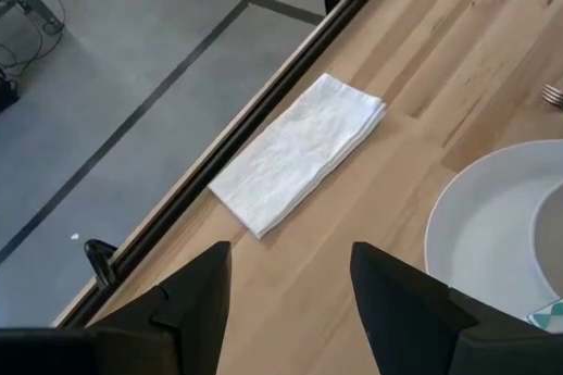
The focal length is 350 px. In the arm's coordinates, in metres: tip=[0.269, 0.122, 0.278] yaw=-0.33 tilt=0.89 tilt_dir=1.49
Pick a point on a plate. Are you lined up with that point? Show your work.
Plate: pixel (479, 261)
Spot straight below the gripper: (361, 351)
Error right in the picture ≈ 0.130 m
Error up in the picture ≈ 0.081 m
Picture right, in the arm's axes = (cos(yaw), sin(yaw)) = (cos(-0.33), sin(-0.33)) = (0.946, -0.324)
Picture up, in the arm's axes = (-sin(yaw), cos(yaw)) = (0.324, 0.946)
Move = error right · picture right + error up · picture up = 0.130 · (0.946, -0.324) + 0.081 · (0.324, 0.946) = (0.149, 0.035) m
Target = tip + move = (0.269, 0.122) + (0.149, 0.035) = (0.418, 0.157) m
Length of the move = √(0.149² + 0.035²) = 0.153 m
Lined up (within 0.02 m)? 0.153 ≥ 0.02, so no
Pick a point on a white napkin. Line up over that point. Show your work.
White napkin: pixel (311, 137)
Spot straight below the gripper: (361, 351)
Error right in the picture ≈ -0.033 m
Error up in the picture ≈ 0.265 m
Picture right, in the arm's axes = (cos(yaw), sin(yaw)) = (cos(-0.33), sin(-0.33)) = (0.946, -0.324)
Picture up, in the arm's axes = (-sin(yaw), cos(yaw)) = (0.324, 0.946)
Move = error right · picture right + error up · picture up = -0.033 · (0.946, -0.324) + 0.265 · (0.324, 0.946) = (0.055, 0.261) m
Target = tip + move = (0.269, 0.122) + (0.055, 0.261) = (0.324, 0.383) m
Length of the move = √(0.055² + 0.261²) = 0.267 m
Lined up before the move (within 0.02 m)? 0.267 ≥ 0.02, so no
